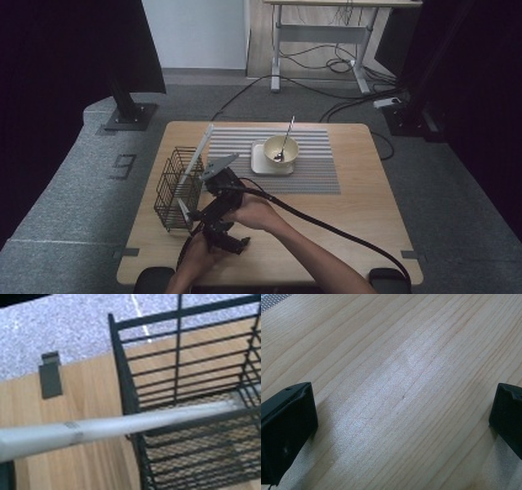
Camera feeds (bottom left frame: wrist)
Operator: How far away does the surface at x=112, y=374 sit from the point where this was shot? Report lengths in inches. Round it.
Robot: Approximately 15in.
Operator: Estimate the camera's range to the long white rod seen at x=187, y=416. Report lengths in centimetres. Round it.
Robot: Approximately 18cm.
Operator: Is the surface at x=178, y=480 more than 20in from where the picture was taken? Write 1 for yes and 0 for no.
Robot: 0
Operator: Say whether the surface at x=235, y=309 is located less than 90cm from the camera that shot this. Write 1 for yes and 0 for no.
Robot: 0
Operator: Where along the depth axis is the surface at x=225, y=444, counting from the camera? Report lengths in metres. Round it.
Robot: Approximately 0.30m.
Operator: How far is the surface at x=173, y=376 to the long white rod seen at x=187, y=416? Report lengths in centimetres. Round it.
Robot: Approximately 18cm.
